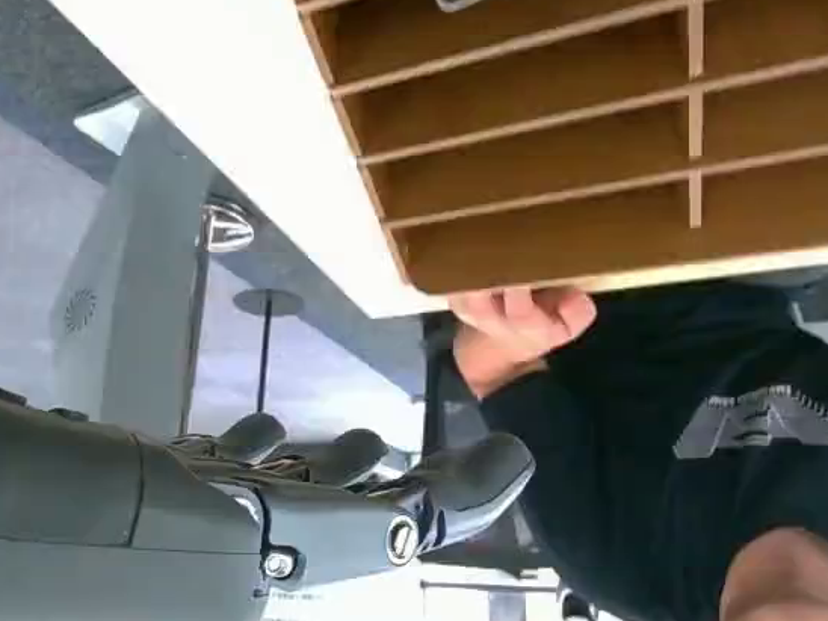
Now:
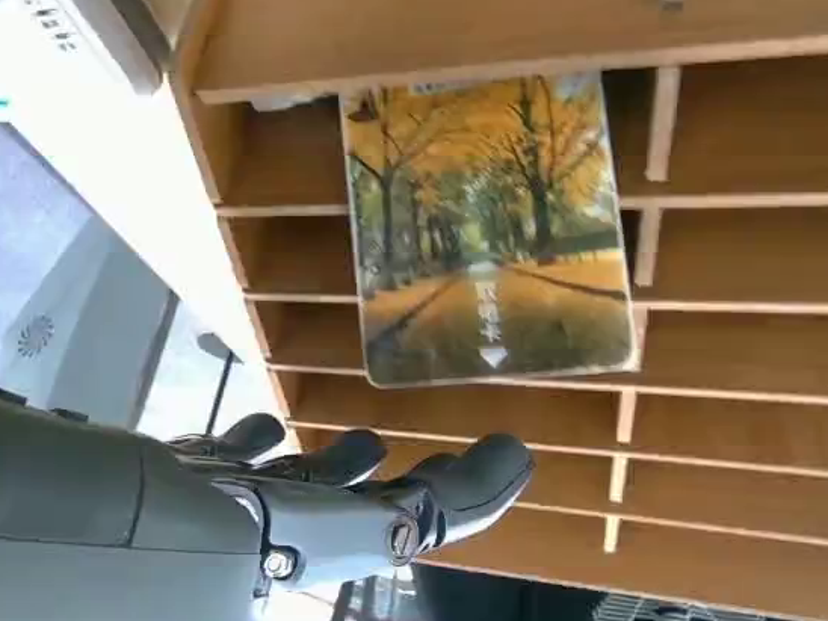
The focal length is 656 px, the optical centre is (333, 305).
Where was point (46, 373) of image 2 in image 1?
[94, 349]
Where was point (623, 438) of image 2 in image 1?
[695, 71]
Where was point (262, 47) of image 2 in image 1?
out of view
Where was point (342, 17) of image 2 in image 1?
out of view
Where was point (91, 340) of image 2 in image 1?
[134, 303]
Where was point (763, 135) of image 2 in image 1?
out of view
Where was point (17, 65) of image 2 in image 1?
out of view
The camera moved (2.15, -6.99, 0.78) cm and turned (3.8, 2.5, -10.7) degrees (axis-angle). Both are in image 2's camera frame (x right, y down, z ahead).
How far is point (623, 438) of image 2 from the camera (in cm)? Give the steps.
In image 1: (695, 71)
Lens distortion: small
With the camera's turn undone = (695, 71) rotated by (-3.8, -2.5, 10.7) degrees = (684, 189)
Shift in y = 189 - 438 = -249 px
Pixels from centre = 189 - 305 = -116 px
Depth = (focal length × move down - pixels from centre × move ahead) / shift = (656 × (-6.99) - (-116) × 0.78) / (-249) = (-4585.44 - (-90.48)) / (-249) = -4494.96 / (-249) = 18.1 cm
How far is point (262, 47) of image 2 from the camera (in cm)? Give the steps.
In image 1: out of view, so can't triangulate
Depth ≈ 14.6 cm
